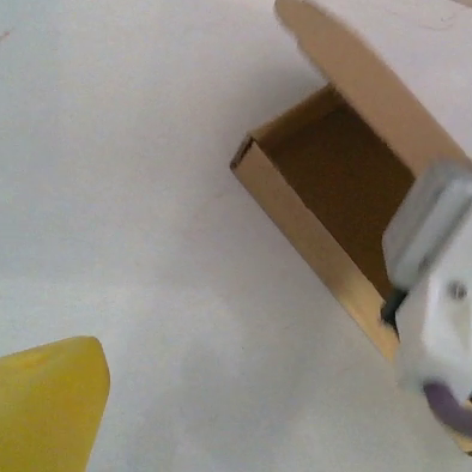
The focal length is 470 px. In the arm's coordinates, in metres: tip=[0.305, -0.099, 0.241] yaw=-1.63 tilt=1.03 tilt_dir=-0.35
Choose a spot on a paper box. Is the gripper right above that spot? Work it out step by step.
Paper box: at (313, 167)
Spot straight below the gripper: (151, 419)
Error right in the picture ≈ 0.103 m
Error up in the picture ≈ 0.193 m
Picture right, in the arm's axes = (cos(yaw), sin(yaw)) = (cos(-1.63), sin(-1.63)) = (-0.059, -0.998)
Picture up, in the arm's axes = (-sin(yaw), cos(yaw)) = (0.998, -0.059)
Move = error right × picture right + error up × picture up = 0.103 × (-0.059, -0.998) + 0.193 × (0.998, -0.059) = (0.187, -0.114) m
New position = tip + move = (0.305, -0.099) + (0.187, -0.114) = (0.492, -0.213) m
Distance to move = √(0.187² + (-0.114)²) = 0.219 m
Lined up (within 0.02 m)? 0.219 ≥ 0.02, so no
